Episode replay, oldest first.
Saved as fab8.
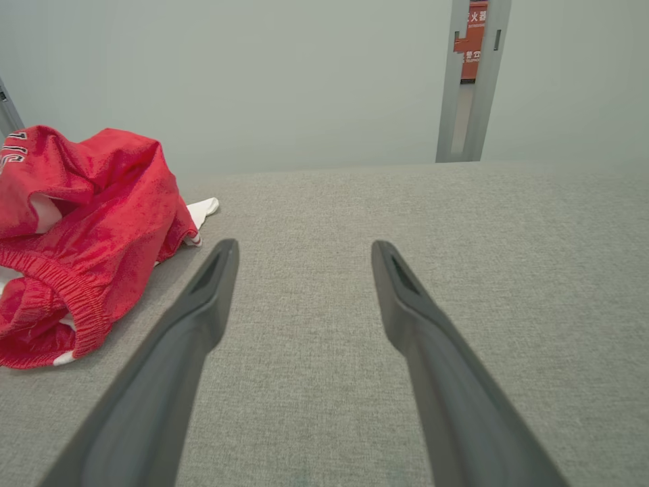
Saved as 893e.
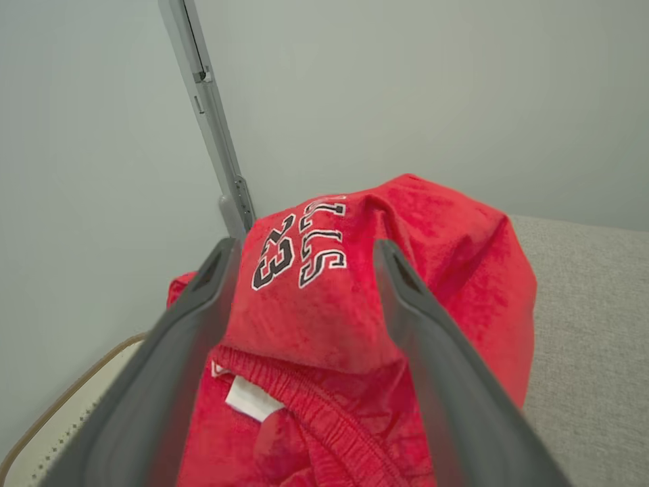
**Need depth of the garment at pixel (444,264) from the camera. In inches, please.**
That's 6.5 inches.

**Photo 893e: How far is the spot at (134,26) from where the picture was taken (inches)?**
The camera is 19.5 inches from the spot at (134,26).

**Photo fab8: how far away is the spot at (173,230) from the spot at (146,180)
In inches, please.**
They're about 2.1 inches apart.

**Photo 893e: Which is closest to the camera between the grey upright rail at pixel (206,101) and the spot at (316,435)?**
The nearer one is the spot at (316,435).

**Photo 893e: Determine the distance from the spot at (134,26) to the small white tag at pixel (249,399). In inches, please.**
~24.0 inches

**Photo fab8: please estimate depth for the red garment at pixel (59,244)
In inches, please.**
8.9 inches.

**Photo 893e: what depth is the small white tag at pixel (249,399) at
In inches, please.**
It's 7.1 inches away.

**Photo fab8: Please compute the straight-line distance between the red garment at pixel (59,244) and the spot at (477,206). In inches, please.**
About 14.4 inches.

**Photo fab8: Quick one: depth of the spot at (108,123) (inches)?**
Maybe 27.1 inches.

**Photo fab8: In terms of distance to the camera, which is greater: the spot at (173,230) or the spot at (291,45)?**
The spot at (291,45) is the more distant one.

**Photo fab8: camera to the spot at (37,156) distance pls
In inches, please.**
8.4 inches from the camera.

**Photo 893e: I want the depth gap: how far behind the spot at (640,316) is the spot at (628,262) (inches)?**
The spot at (628,262) is 1.9 inches farther back.

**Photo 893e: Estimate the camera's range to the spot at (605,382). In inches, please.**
Somewhere near 8.1 inches.

